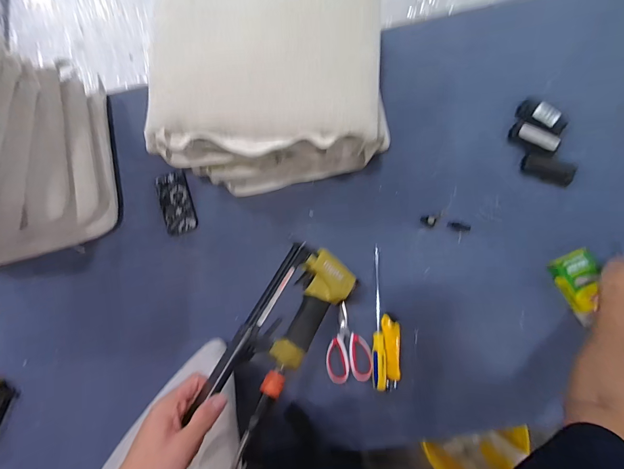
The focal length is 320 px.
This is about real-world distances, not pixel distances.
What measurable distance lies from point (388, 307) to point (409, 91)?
521 mm

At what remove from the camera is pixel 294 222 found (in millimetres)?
796

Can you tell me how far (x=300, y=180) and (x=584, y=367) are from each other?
0.623 m

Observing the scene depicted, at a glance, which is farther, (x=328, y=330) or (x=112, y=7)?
(x=112, y=7)

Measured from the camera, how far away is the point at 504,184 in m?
0.743

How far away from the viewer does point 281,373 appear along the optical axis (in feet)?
1.444

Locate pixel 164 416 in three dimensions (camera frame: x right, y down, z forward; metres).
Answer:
(-0.160, 0.197, 0.346)

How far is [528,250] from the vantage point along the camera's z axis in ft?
2.319

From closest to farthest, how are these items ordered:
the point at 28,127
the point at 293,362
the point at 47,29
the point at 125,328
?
1. the point at 293,362
2. the point at 28,127
3. the point at 125,328
4. the point at 47,29

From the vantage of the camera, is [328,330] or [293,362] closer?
[293,362]

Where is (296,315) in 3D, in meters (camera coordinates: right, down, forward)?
(-0.023, 0.118, 0.464)

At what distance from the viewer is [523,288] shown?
2.295 ft

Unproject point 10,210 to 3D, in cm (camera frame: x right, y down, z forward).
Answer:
(-60.5, -4.9, 64.2)

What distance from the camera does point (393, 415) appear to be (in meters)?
0.671

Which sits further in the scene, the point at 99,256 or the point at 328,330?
the point at 99,256

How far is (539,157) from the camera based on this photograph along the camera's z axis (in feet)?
2.429

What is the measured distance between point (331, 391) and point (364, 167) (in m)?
0.523

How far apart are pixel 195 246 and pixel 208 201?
11.7 centimetres

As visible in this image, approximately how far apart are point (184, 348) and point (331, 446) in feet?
1.354

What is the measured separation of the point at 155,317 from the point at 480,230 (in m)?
0.800

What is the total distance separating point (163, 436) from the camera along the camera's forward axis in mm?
334

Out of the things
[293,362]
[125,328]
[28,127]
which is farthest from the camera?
[125,328]

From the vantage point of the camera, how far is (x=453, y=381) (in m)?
0.692
